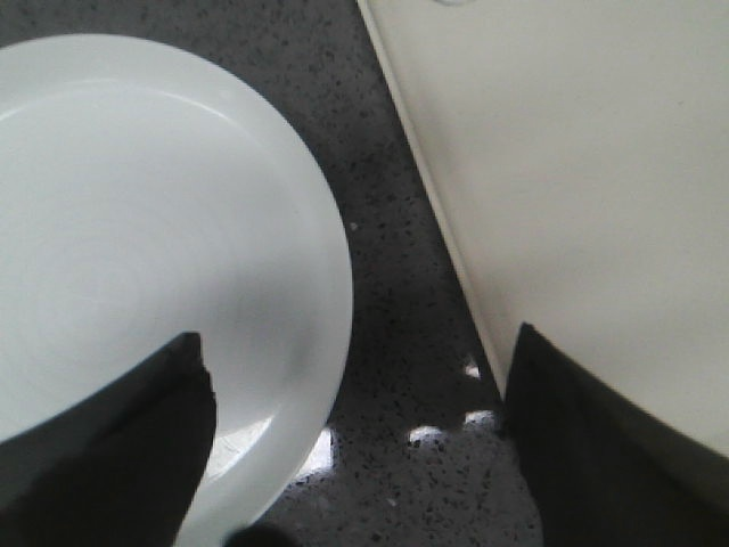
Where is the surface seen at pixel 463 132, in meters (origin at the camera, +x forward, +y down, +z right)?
(0.207, -0.043, 0.036)

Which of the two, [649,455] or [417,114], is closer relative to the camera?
[649,455]

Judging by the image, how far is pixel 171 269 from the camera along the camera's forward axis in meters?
0.202

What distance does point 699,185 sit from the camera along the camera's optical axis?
202 millimetres

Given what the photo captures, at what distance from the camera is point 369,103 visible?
210 mm

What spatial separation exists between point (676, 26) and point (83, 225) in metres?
0.231

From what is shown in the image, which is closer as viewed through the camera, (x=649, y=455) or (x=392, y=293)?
(x=649, y=455)

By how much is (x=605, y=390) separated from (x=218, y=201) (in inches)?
6.08

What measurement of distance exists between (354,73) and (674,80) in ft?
0.388

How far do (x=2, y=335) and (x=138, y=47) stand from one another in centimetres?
11.2

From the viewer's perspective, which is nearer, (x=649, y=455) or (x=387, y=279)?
(x=649, y=455)

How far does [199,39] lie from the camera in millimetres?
215

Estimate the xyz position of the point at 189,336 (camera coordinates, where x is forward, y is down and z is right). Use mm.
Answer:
(110, 17, -35)

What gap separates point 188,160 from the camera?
207 mm

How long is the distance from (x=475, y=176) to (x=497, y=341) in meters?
0.060

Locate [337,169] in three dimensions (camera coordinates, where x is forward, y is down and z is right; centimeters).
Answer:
(20.7, -2.9, -1.0)

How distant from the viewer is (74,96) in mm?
207

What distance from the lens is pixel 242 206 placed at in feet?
0.673

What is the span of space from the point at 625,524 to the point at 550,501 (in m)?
0.022

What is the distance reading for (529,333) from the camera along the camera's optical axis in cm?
11.1

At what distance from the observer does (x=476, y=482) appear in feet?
0.637
